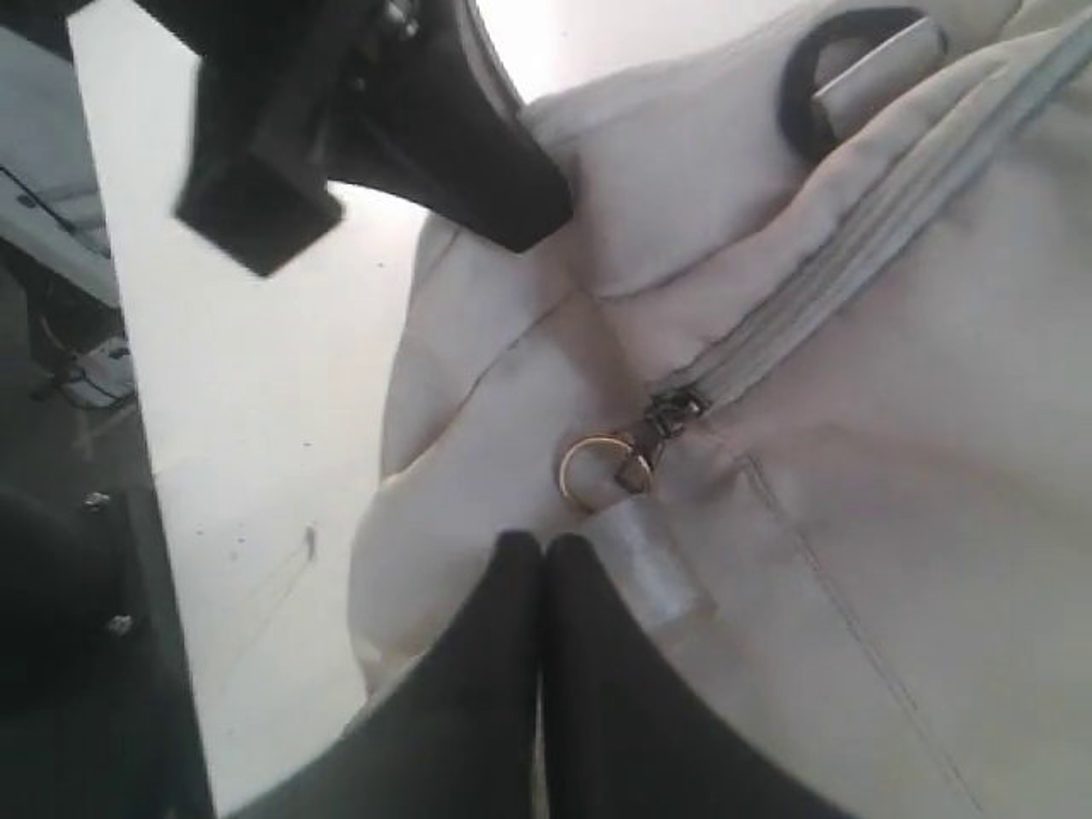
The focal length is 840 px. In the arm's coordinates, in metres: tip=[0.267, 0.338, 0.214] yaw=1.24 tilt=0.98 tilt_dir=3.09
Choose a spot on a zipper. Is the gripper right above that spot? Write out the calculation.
Zipper: pixel (806, 311)
Going straight down, the gripper lands at: (755, 775)
Gap right in the picture ≈ 0.044 m
Gap up in the picture ≈ 0.097 m
Picture right, in the arm's axes = (cos(yaw), sin(yaw)) = (cos(1.24), sin(1.24)) = (0.325, 0.946)
Picture up, in the arm's axes = (-sin(yaw), cos(yaw)) = (-0.946, 0.325)
Move = gap right × picture right + gap up × picture up = 0.044 × (0.325, 0.946) + 0.097 × (-0.946, 0.325) = (-0.077, 0.073) m
Goal = tip + move = (0.267, 0.338) + (-0.077, 0.073) = (0.190, 0.411) m
Length of the move = √((-0.077)² + 0.073²) = 0.106 m
Lined up (within 0.02 m)? 0.106 ≥ 0.02, so no
